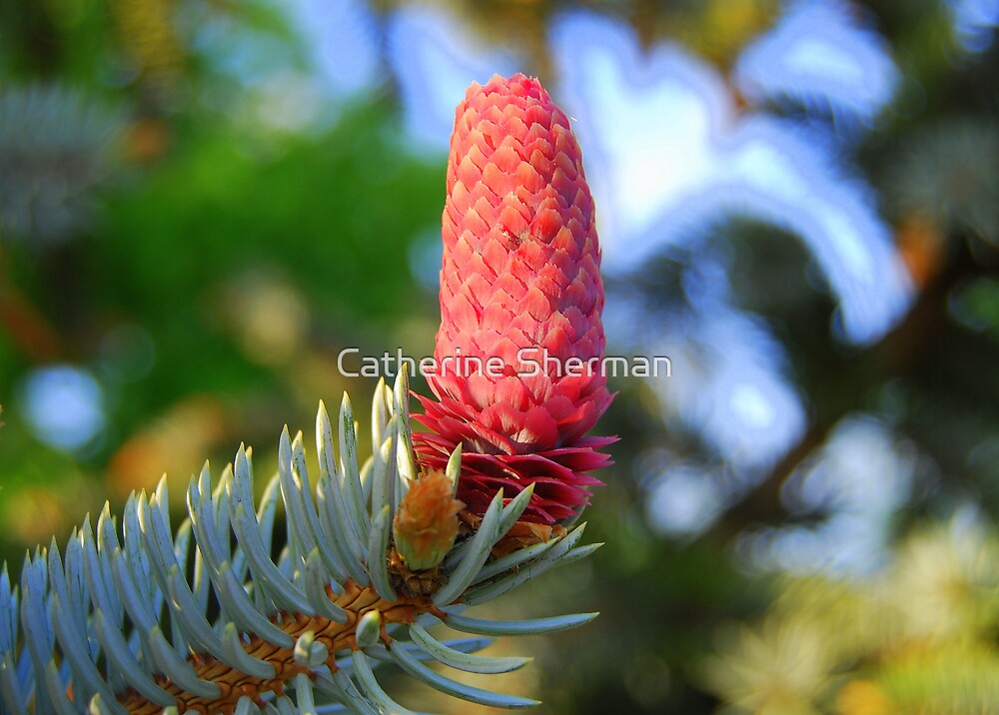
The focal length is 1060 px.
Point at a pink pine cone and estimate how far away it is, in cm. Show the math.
Location: (516, 306)
Opposite edges: (512, 78), (528, 517)
Size in pixels = sqrt((528 - 512)^2 + (517 - 78)^2) = 439 px
Physical size: about 5.0 cm
Depth = focal length * physical size / size in pixels = 1060 * 5.0 / 439 = 12.1 cm
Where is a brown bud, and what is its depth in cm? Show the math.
Location: (427, 521)
Opposite edges: (416, 570), (439, 469)
Size in pixels = sqrt((439 - 416)^2 + (570 - 469)^2) = 104 px
Physical size: about 1.1 cm
Depth = focal length * physical size / size in pixels = 1060 * 1.1 / 104 = 11.2 cm
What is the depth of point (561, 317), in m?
0.118
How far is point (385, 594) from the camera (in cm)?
11.4
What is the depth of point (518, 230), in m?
0.118
